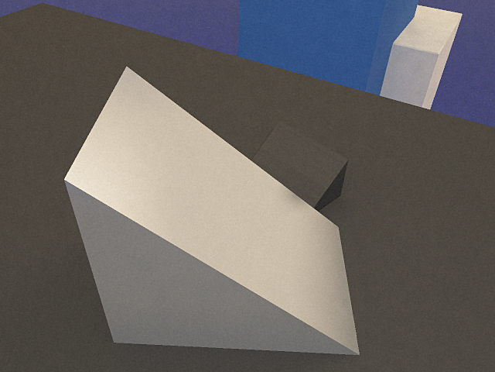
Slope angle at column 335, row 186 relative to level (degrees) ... 90
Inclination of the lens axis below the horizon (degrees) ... 40
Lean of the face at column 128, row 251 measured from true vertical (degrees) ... 0
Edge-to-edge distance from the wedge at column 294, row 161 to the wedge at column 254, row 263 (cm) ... 0.5
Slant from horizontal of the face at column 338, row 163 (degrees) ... 40
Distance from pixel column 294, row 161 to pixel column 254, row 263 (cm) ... 14.4
